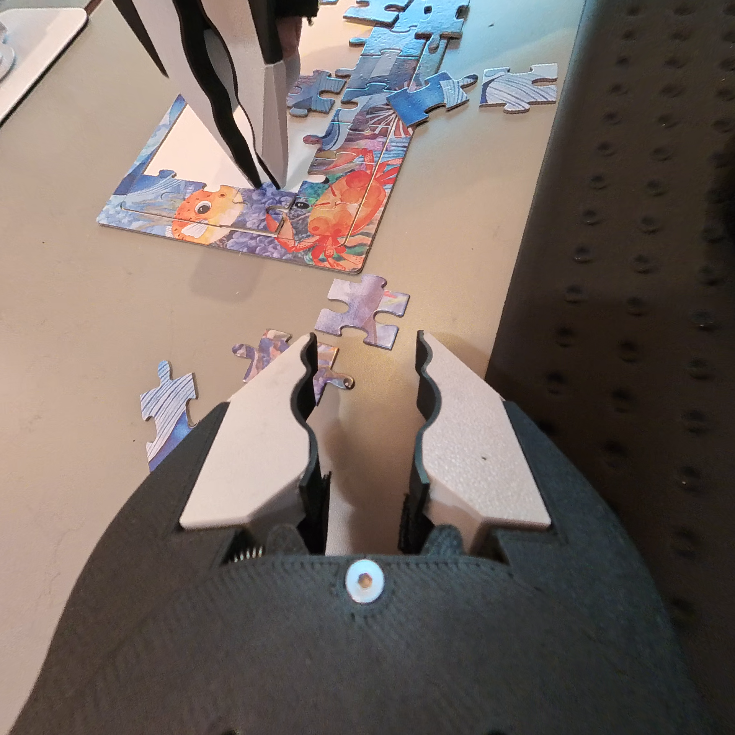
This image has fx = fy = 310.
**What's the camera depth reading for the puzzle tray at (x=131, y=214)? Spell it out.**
Twenty-three centimetres

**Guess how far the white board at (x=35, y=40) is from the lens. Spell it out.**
Thirty-four centimetres

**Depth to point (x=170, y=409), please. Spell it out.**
Eighteen centimetres

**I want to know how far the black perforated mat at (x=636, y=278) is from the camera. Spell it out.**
Thirteen centimetres

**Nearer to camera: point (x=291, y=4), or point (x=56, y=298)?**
Point (x=291, y=4)

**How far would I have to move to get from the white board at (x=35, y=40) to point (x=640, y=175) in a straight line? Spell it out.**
Fifty-nine centimetres

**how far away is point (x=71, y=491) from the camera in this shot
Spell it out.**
Seventeen centimetres

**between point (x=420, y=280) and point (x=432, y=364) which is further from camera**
Point (x=420, y=280)

